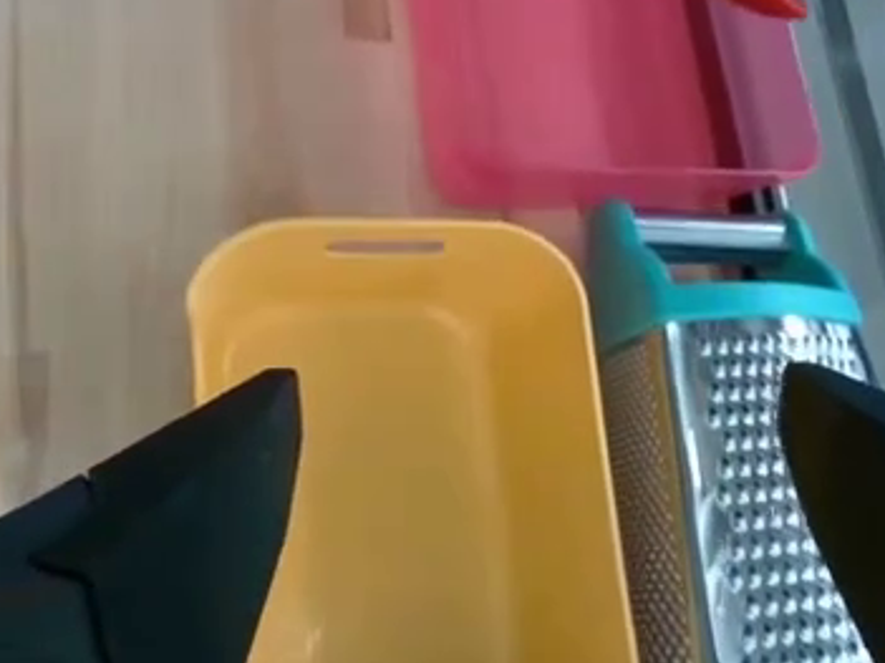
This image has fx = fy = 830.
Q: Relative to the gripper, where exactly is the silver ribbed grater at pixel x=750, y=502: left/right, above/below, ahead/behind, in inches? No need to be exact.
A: right 3, then down 5, then forward 6
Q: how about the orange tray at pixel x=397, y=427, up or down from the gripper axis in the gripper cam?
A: down
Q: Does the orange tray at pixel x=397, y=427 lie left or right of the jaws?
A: left
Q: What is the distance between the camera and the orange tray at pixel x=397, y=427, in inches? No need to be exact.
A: 14
